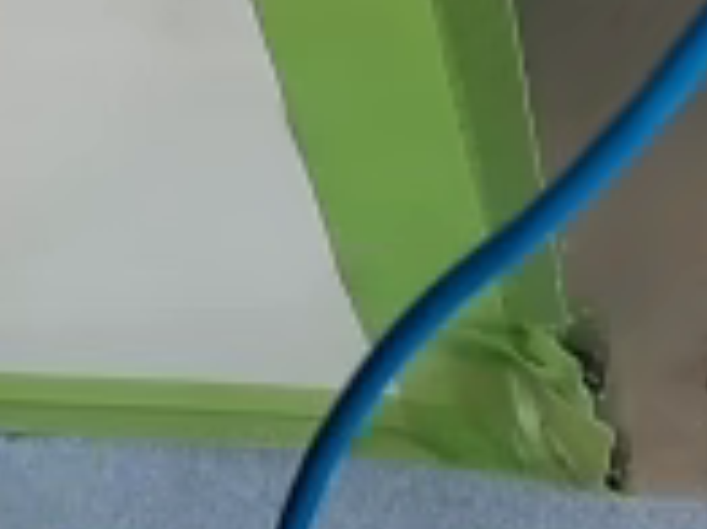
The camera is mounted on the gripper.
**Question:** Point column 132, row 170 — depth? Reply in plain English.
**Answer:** Roughly 32.1 centimetres from the viewpoint.

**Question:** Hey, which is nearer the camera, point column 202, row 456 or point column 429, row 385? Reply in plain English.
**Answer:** Should be point column 429, row 385.

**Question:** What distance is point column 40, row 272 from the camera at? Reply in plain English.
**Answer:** Around 35.3 centimetres.

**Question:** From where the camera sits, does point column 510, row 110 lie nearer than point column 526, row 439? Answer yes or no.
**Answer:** Yes

